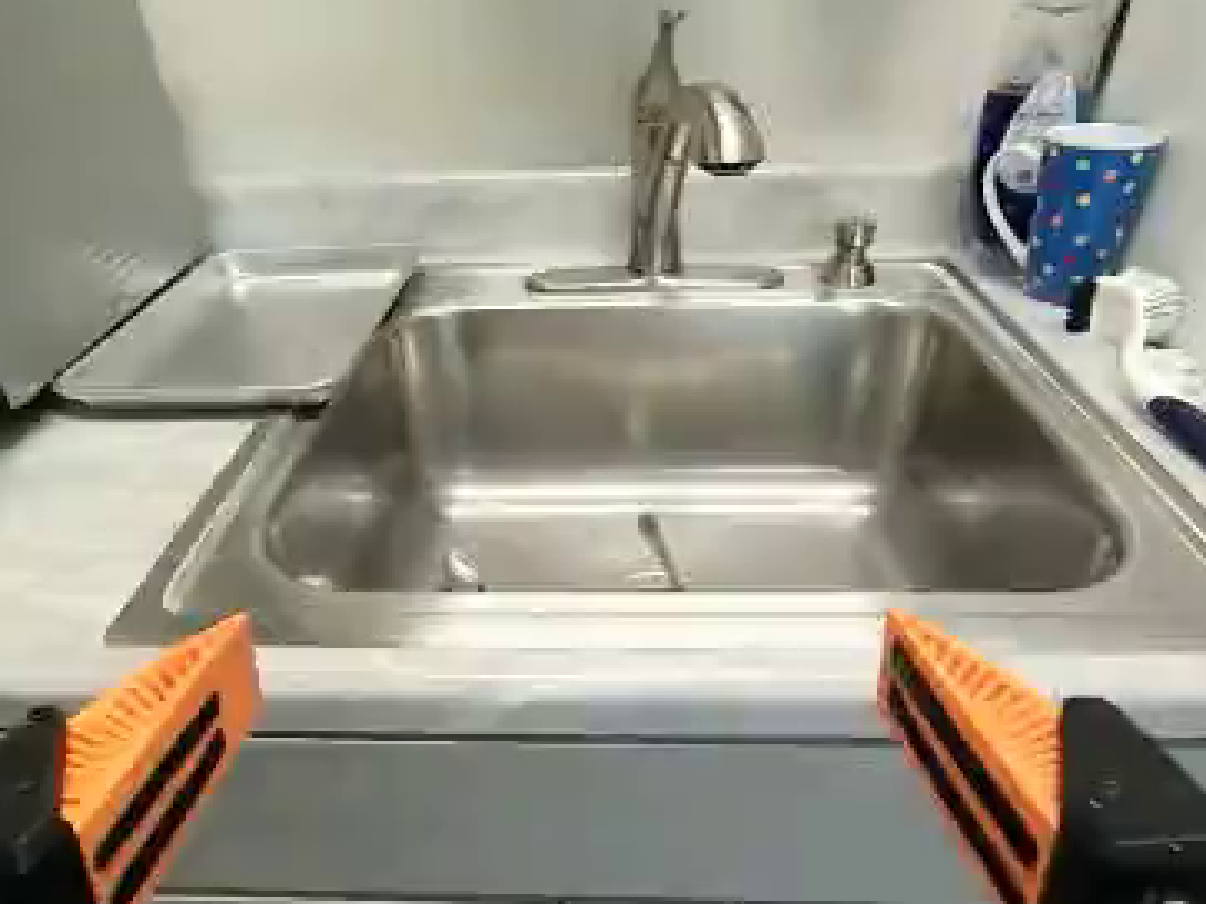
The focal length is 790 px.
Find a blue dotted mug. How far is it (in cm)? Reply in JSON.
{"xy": [1098, 171], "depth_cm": 64.5}
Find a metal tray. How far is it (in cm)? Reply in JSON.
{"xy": [254, 330], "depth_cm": 73.8}
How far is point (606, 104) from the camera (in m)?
0.816
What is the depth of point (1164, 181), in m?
0.646
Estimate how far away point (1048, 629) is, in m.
0.402
